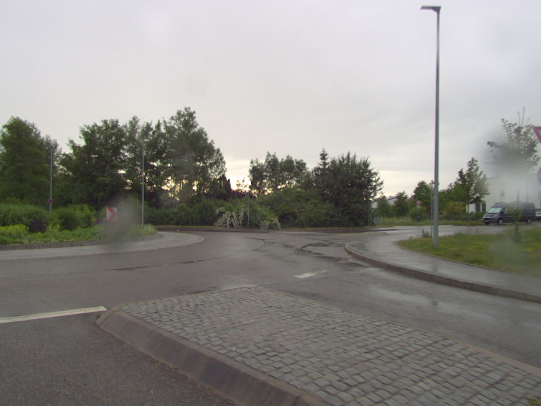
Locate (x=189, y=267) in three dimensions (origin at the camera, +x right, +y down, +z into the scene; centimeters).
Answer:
(-204, 158, 996)

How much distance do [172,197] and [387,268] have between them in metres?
31.3

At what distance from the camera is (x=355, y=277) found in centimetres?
965

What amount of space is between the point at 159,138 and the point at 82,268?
3464 cm

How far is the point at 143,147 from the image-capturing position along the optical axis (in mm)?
39793

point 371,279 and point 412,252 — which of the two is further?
point 412,252

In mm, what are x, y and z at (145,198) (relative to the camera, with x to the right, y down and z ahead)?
(-12758, -493, 40403)

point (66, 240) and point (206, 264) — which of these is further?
point (66, 240)

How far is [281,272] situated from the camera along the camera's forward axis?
32.3 ft

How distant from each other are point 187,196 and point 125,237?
25.0 metres

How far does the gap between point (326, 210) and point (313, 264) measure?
2993 cm

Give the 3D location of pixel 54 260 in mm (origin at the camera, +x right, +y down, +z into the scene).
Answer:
(-5852, 1522, 10477)

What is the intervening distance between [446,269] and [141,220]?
100 feet

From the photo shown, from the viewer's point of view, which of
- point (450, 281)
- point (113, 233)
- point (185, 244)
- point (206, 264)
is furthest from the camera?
point (113, 233)

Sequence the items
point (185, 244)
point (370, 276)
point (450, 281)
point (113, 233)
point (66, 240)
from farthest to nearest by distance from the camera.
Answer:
point (113, 233) > point (185, 244) > point (66, 240) > point (370, 276) > point (450, 281)

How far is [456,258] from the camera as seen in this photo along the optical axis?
39.9 ft

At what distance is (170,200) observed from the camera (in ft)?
136

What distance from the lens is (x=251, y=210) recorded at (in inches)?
1437

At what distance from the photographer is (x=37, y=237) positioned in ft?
45.1

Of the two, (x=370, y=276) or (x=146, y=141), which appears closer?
(x=370, y=276)

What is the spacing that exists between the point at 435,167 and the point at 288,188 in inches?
1471

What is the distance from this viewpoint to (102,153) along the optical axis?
4105 cm

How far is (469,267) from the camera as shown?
1073 centimetres
